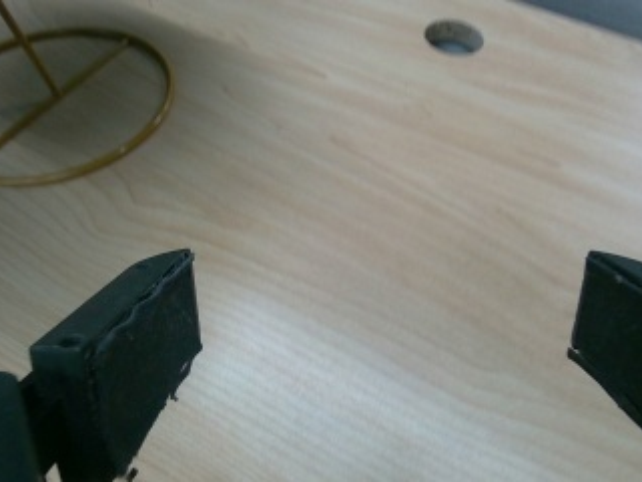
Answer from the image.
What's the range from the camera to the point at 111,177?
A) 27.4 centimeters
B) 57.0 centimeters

A

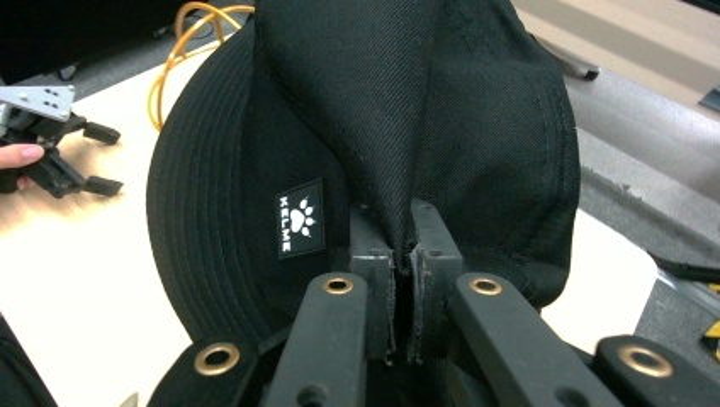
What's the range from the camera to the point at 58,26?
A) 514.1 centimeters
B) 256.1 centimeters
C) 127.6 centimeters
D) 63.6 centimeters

C

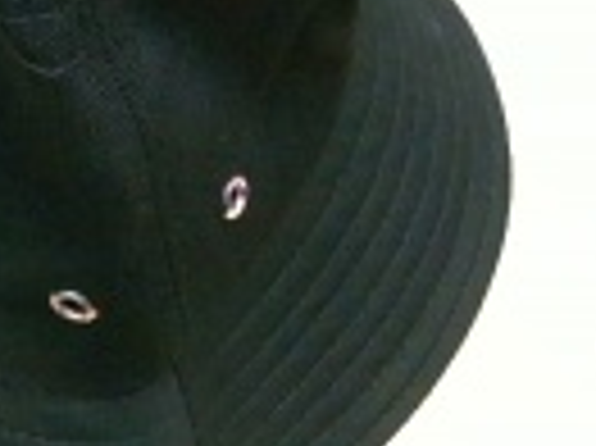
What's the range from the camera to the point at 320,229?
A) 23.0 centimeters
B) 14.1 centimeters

A

